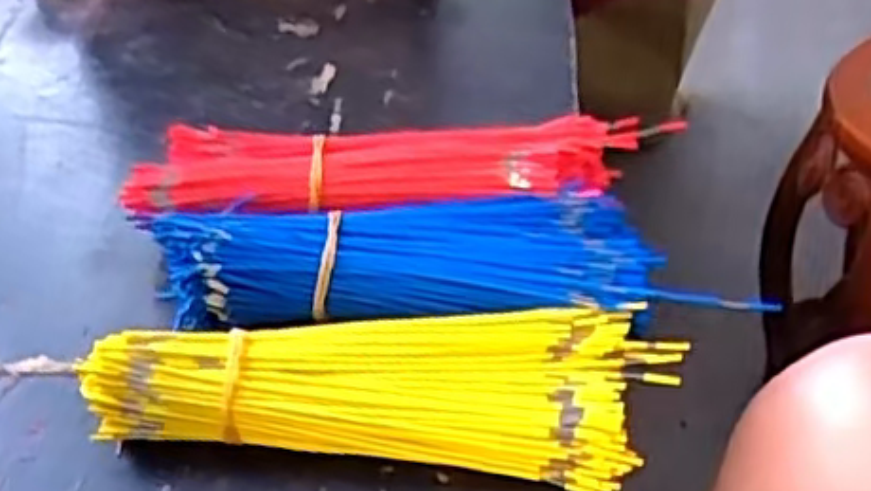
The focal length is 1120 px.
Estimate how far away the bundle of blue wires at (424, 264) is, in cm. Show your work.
Edges: (175, 325), (780, 305)
True size ≈ 30.7 cm
Size in pixels = √((780 - 175)² + (325 - 305)²) = 605 px
Depth = focal length × true size / size in pixels = 1120 × 30.7 / 605 = 56.8 cm
